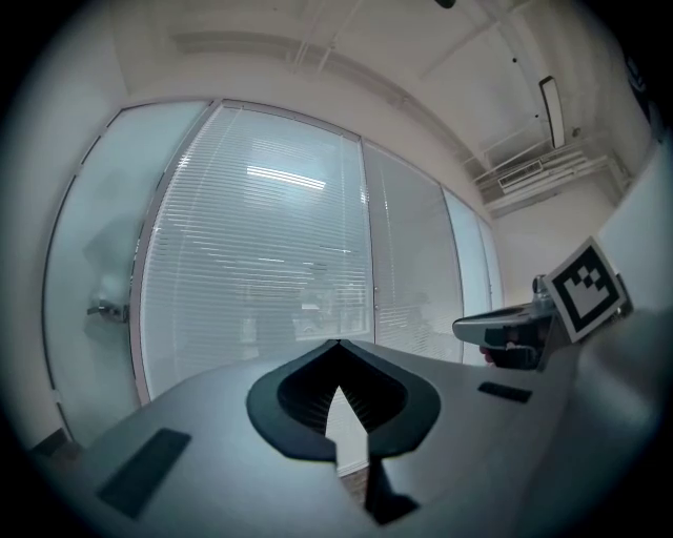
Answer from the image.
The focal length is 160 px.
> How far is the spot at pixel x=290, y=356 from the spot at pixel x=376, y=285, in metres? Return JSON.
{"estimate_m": 0.527}
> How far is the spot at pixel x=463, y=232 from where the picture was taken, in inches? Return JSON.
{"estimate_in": 56.5}
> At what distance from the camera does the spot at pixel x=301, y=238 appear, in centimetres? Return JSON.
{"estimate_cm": 68.5}
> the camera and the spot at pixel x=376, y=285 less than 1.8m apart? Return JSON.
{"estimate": true}
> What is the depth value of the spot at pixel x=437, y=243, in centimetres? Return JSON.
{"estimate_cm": 114.4}
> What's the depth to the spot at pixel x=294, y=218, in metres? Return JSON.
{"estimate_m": 0.689}
